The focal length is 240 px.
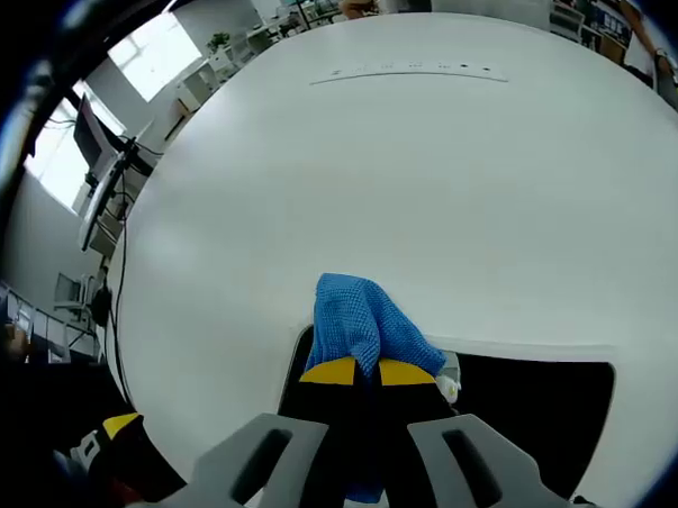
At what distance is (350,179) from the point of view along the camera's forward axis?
0.189 meters

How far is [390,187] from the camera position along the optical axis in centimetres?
17.4

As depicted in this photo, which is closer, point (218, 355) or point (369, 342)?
point (369, 342)

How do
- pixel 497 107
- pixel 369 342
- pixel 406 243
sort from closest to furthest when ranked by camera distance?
1. pixel 369 342
2. pixel 406 243
3. pixel 497 107

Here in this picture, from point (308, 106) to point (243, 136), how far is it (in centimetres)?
10.1

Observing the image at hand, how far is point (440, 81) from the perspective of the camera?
0.216 meters

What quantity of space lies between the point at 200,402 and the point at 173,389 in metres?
0.049

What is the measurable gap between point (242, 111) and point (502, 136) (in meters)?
0.391

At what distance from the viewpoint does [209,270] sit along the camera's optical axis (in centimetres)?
20.4

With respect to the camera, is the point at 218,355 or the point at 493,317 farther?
the point at 218,355

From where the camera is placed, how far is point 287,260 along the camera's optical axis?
0.583 feet

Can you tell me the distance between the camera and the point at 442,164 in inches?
6.60

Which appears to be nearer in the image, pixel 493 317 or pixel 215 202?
pixel 493 317

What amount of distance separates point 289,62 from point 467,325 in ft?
1.936

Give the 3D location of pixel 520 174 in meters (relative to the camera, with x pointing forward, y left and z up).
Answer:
(0.142, -0.145, 0.065)

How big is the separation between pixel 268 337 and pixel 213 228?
0.449ft

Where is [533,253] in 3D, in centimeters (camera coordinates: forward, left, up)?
(11.9, -13.0, 0.0)

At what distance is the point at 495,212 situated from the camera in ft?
0.457

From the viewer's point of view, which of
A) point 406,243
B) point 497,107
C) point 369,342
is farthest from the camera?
point 497,107

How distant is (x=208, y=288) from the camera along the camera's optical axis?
196 mm

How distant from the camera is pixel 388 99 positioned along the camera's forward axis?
0.731ft

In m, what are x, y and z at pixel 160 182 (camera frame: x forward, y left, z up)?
(0.360, 0.363, 0.142)

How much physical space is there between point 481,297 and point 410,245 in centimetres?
5.8
